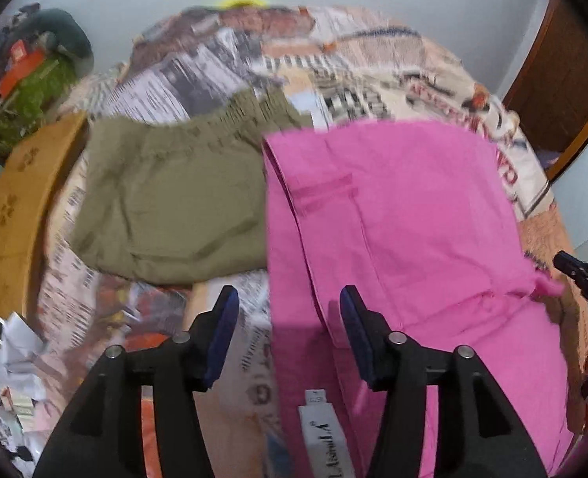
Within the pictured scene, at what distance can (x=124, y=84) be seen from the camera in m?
0.29

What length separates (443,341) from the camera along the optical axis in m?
0.12

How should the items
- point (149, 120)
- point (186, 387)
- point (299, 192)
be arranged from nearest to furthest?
point (186, 387)
point (299, 192)
point (149, 120)

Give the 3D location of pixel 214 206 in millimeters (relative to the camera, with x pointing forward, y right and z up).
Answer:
(189, -65, 26)

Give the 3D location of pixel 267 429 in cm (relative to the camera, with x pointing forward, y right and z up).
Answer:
(10.3, -1.4, -10.6)

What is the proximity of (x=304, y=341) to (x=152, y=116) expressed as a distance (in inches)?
13.51

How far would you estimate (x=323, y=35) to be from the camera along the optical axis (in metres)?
0.36

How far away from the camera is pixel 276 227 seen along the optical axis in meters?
0.16

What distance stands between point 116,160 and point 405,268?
289mm

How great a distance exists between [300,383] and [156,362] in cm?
8.0

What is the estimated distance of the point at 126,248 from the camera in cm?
17.9

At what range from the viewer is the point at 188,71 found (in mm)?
306

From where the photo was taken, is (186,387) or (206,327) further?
(206,327)

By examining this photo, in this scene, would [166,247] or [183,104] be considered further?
[183,104]

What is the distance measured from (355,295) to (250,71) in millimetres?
395

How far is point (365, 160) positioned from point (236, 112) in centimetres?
14.4

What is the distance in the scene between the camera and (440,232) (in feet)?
0.49

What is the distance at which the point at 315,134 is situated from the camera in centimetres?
18.2

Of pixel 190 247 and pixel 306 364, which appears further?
pixel 190 247

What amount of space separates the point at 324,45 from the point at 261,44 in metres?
0.12

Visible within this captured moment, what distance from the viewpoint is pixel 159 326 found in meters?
0.18

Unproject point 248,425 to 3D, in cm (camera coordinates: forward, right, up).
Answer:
(10.6, -2.5, -10.7)

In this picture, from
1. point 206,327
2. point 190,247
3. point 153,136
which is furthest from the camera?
point 153,136
